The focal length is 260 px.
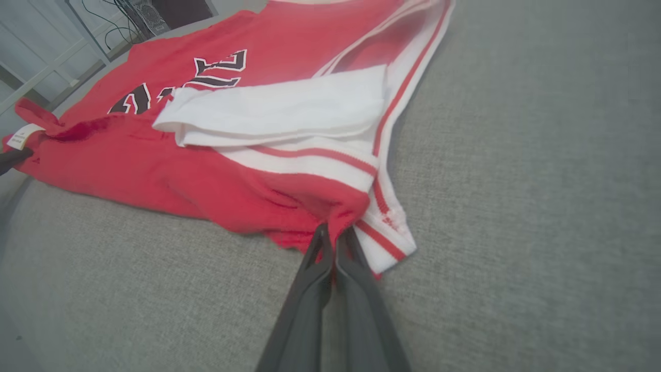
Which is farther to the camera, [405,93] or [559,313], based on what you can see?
[405,93]

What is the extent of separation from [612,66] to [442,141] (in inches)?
3.28

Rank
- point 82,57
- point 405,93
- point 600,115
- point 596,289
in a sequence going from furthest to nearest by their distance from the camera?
point 82,57, point 405,93, point 600,115, point 596,289

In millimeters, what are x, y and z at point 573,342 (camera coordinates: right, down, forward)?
(67, 37, 67)

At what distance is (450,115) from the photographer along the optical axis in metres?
0.127

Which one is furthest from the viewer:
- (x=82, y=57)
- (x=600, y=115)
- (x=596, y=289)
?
(x=82, y=57)

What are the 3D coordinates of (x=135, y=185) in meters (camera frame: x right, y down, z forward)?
(-0.130, -0.014, 0.167)

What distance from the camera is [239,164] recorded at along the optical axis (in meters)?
0.135

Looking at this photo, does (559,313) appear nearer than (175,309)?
Yes

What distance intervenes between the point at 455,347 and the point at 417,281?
0.023 metres

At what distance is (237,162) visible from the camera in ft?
0.447

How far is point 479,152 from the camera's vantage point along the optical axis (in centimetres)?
10.9

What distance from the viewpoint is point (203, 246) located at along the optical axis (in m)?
0.138

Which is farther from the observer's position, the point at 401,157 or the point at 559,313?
the point at 401,157

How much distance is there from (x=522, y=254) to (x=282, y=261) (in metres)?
0.093

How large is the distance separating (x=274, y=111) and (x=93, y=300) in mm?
155

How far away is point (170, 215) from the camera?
0.161m

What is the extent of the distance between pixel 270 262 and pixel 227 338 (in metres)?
0.036

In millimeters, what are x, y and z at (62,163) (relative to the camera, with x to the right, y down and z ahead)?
(-244, -39, 222)

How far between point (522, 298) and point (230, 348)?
110 mm

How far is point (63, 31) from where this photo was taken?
4.046 feet

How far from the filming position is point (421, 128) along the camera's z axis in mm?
128

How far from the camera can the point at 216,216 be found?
12.9cm
